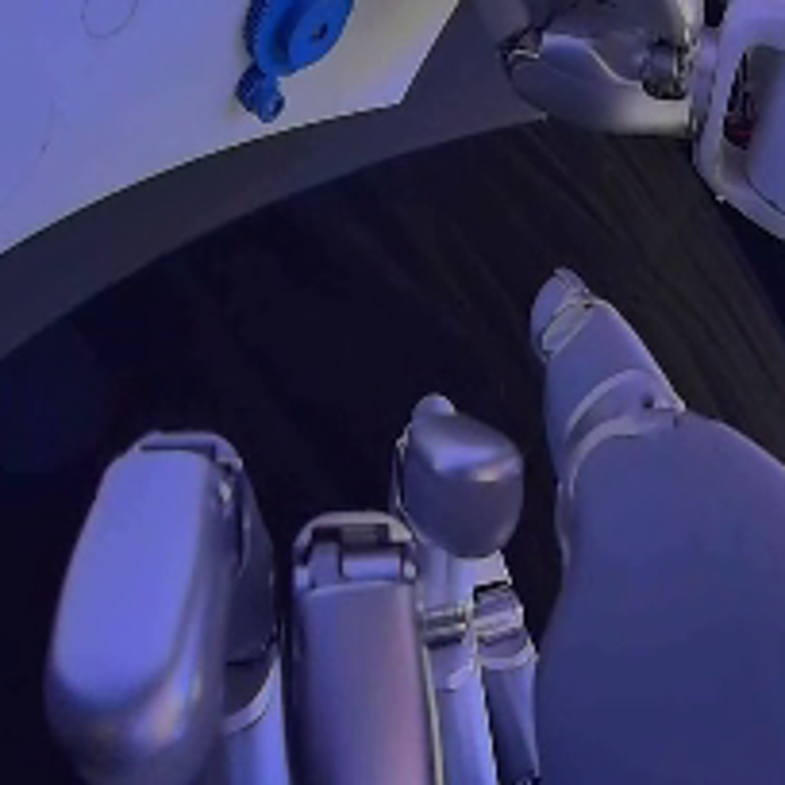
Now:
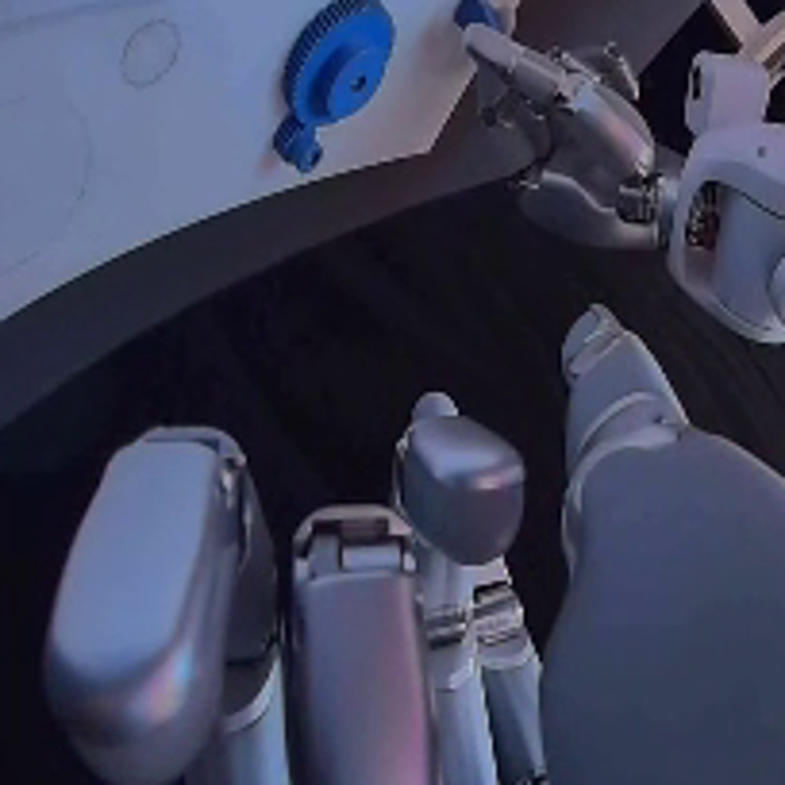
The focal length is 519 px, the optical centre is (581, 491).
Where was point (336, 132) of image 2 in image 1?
[298, 82]
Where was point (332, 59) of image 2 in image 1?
[293, 8]
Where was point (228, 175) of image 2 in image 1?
[193, 125]
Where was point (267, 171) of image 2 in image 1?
[231, 121]
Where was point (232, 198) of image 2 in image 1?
[196, 148]
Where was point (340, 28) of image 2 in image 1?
out of view
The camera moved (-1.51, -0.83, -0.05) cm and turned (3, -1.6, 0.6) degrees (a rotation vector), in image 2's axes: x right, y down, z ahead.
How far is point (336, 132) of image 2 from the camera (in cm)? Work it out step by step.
Same point in image 1: (298, 82)
Lens distortion: too large to triangulate
Estimated depth ≈ 25.6 cm
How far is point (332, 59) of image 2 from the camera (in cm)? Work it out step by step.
Same point in image 1: (293, 8)
Lens distortion: too large to triangulate
Estimated depth ≈ 19.1 cm
